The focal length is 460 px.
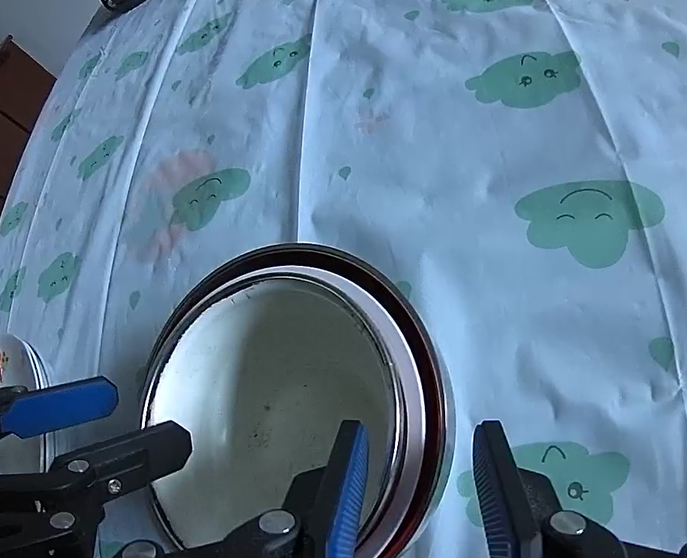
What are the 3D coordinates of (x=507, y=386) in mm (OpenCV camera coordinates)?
(67, 44, 177)

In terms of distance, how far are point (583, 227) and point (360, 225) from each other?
0.358ft

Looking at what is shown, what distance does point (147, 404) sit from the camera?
6.69 inches

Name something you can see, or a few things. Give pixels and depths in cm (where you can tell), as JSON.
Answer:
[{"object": "white bowl", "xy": [269, 384], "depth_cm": 17.1}, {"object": "plate", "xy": [10, 368]}]

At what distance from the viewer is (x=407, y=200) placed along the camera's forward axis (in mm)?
229

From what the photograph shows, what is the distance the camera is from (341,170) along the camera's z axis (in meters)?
0.26

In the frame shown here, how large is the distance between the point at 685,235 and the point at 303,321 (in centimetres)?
16.9

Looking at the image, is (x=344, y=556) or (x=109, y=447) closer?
(x=344, y=556)

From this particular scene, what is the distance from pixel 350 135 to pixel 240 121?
9.6 cm

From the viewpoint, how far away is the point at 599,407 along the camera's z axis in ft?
0.52

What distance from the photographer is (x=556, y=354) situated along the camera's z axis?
173 millimetres

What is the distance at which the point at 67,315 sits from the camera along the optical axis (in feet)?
1.07

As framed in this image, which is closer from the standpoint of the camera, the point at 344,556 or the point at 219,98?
the point at 344,556

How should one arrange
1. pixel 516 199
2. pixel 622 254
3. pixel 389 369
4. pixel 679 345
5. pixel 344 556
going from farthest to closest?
pixel 516 199 > pixel 622 254 > pixel 679 345 > pixel 389 369 > pixel 344 556

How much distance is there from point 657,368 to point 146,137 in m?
0.40

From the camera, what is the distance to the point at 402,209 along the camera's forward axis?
8.98 inches

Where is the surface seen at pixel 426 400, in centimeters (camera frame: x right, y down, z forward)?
(2.3, 3.4, 12.4)

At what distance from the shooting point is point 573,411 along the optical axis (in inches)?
6.36
